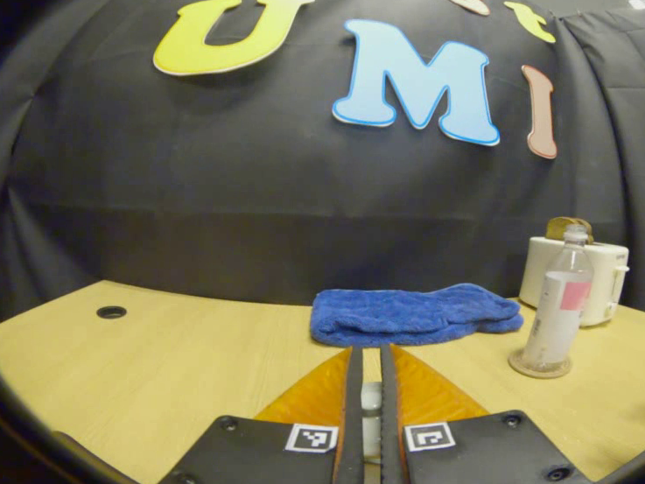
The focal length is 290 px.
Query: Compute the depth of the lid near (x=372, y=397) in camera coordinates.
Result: Estimated at 9.5 centimeters.
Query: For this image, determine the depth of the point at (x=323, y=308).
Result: About 43.6 centimeters.
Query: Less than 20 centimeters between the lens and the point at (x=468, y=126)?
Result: No
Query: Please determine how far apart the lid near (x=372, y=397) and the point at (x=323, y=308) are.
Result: Looks like 34.6 centimeters.
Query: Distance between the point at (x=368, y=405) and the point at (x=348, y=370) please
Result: Estimated: 2.6 centimeters.
